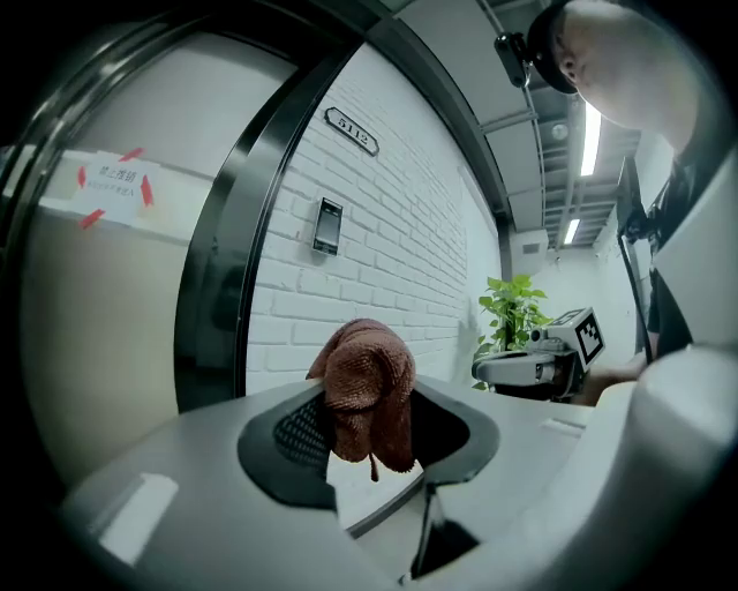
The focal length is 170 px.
Which is closer to where the photo was taken from, pixel x=324, y=446 or the green potted plant near x=512, y=305?
A: the green potted plant near x=512, y=305 B: pixel x=324, y=446
-> B
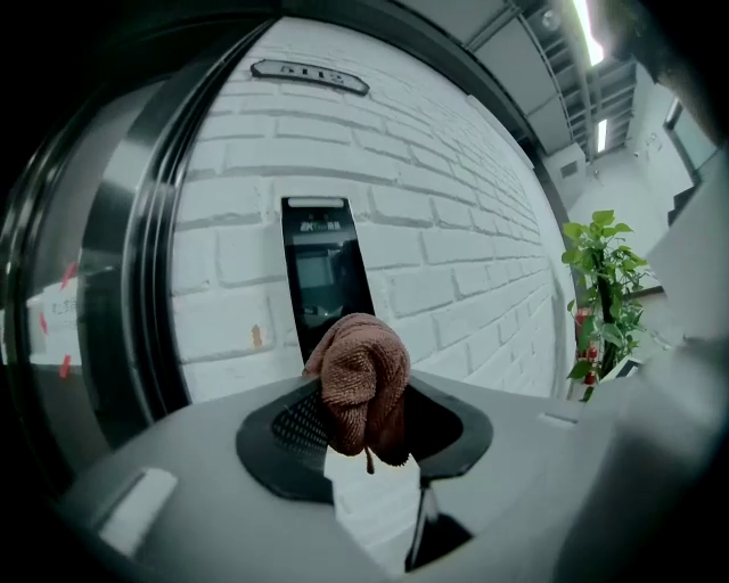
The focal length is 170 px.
Which is closer to where the photo was taken from, the bunched brown cloth near x=362, y=383 or pixel x=420, y=253?
A: pixel x=420, y=253 B: the bunched brown cloth near x=362, y=383
-> B
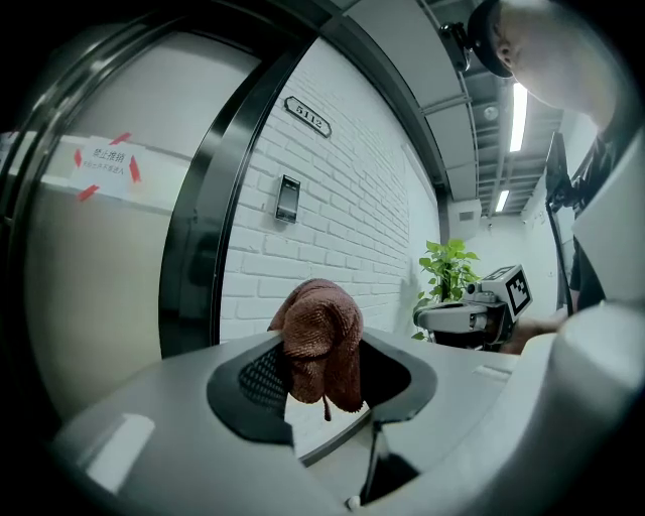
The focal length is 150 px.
Which is closer to where the photo was taken from, the plant near x=449, y=267 or the number plate near x=305, y=117?
A: the number plate B: the plant
-> A
